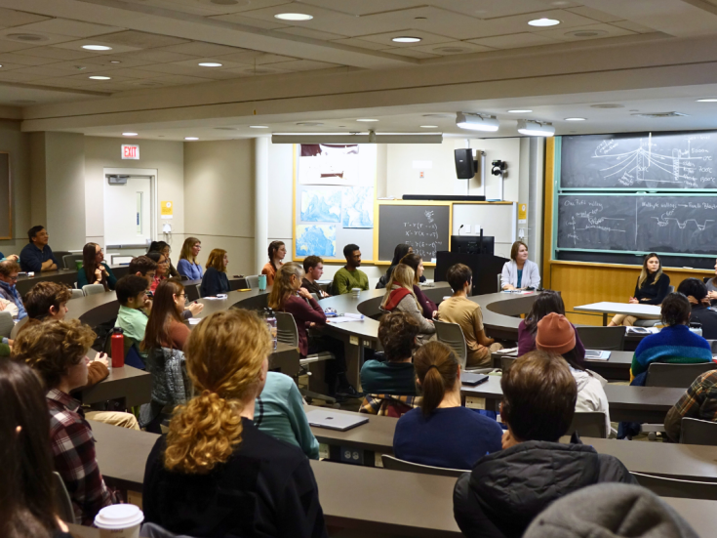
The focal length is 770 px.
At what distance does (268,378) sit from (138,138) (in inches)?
474

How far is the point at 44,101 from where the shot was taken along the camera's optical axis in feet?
37.1

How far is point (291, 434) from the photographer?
2.61 m

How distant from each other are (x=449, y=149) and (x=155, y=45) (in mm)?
6522

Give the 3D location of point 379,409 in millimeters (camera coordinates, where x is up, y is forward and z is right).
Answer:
(-683, 3729, 105)

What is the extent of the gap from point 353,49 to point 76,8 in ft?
7.73

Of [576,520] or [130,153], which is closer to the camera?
[576,520]

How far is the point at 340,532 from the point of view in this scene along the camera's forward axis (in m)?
2.57

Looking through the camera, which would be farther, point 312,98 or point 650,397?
point 312,98

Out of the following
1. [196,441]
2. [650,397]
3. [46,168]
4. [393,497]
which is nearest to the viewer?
[196,441]

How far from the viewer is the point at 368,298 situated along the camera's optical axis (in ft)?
27.0

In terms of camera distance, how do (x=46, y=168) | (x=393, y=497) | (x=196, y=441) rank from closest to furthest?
(x=196, y=441), (x=393, y=497), (x=46, y=168)

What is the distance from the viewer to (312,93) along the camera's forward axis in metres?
8.25

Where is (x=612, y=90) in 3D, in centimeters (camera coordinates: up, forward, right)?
(148, 631, 211)

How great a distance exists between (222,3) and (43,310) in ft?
7.37

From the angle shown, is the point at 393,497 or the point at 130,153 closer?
the point at 393,497

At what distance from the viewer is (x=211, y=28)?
5.66 metres

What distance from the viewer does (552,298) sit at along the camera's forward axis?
194 inches

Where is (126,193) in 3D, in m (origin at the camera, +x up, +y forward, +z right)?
(1.36, 14.00, -4.19)

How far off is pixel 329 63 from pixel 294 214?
5695 mm

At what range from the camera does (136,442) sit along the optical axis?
3.08 meters

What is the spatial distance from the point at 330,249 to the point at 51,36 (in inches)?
278

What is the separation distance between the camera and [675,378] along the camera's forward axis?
181 inches
